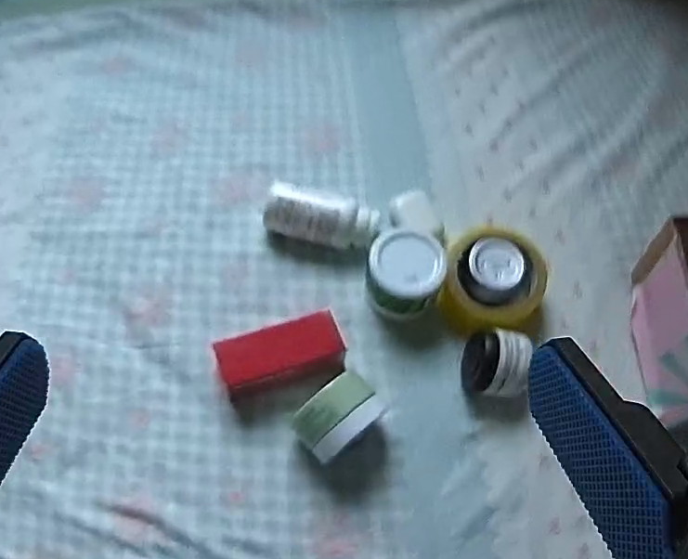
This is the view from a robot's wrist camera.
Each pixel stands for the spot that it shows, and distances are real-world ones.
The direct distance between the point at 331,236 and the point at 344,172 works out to 9.8 centimetres.
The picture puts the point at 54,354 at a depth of 48.1 centimetres.
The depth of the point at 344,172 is 59.6 centimetres.
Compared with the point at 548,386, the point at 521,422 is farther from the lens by 35.9 centimetres.
